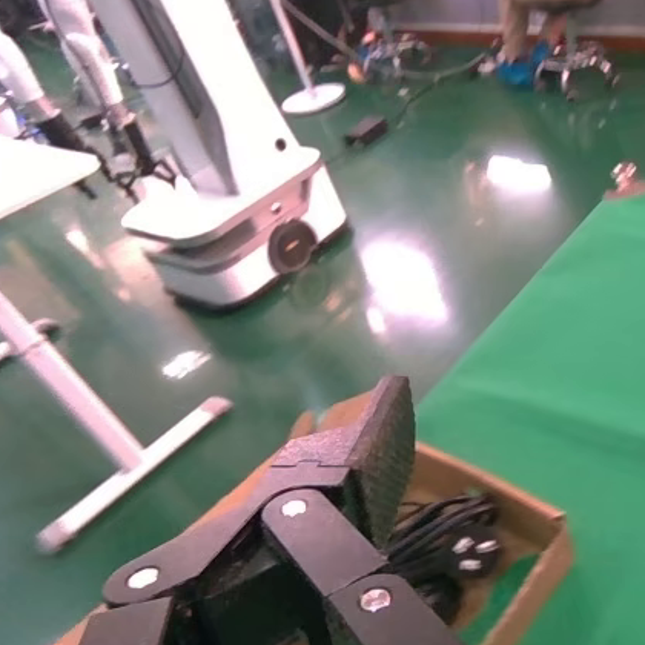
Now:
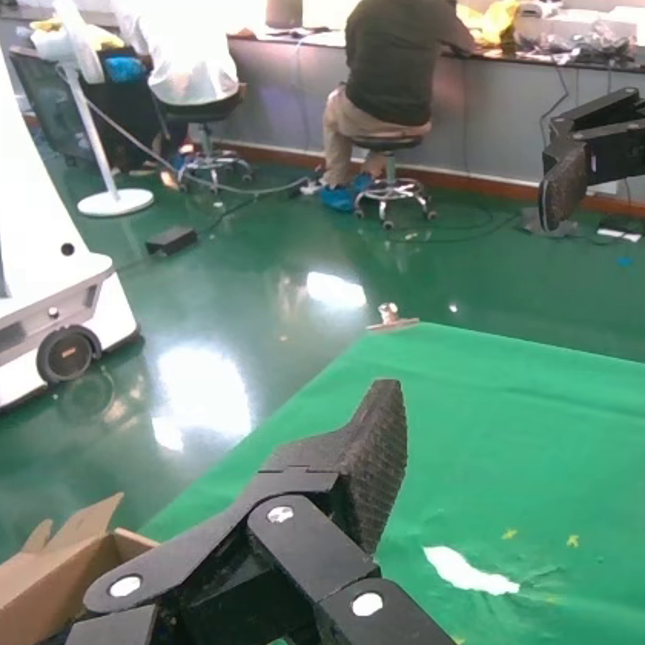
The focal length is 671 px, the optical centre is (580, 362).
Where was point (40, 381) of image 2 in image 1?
[273, 273]
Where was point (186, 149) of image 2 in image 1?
[369, 38]
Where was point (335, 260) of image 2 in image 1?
[518, 140]
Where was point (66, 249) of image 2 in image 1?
[280, 144]
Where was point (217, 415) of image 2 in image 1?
[420, 305]
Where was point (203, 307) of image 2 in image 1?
[400, 197]
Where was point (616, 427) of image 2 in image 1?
out of view
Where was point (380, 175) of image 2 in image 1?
[559, 42]
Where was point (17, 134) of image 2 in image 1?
[227, 30]
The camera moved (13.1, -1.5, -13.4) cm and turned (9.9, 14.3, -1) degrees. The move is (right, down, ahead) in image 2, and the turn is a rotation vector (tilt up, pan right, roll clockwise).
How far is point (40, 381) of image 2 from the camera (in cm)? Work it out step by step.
Match in image 1: (273, 273)
Lens distortion: too large to triangulate
Depth by eye ≈ 196.2 cm
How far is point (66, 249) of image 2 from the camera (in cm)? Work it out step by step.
Match in image 1: (280, 144)
Lens distortion: too large to triangulate
Depth by eye ≈ 203.8 cm
